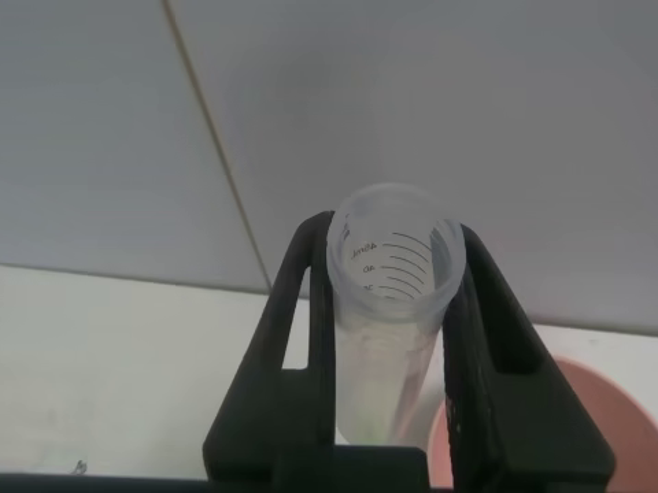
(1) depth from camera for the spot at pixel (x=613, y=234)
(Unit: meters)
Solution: 0.281 m
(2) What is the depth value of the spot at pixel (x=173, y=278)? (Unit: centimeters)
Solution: 43.1 cm
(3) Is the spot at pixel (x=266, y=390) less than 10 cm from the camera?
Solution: Yes
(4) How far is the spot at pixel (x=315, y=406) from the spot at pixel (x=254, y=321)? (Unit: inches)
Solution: 13.4 in
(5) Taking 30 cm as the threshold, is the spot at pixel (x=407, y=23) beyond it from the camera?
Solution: No
